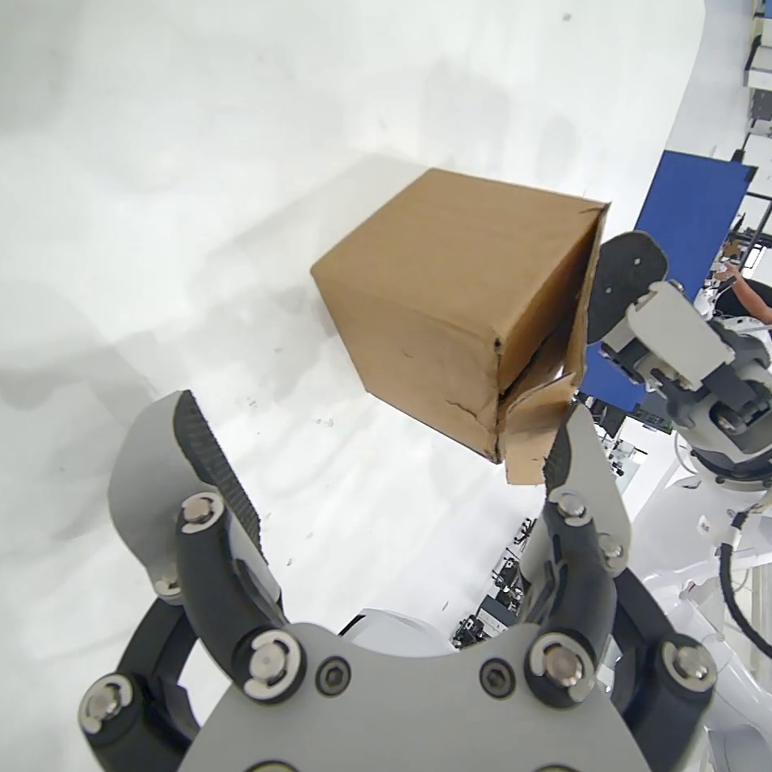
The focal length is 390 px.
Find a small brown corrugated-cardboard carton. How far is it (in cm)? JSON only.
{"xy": [458, 295], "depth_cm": 12.2}
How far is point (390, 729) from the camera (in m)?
0.052
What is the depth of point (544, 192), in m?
0.147
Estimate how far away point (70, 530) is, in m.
0.114
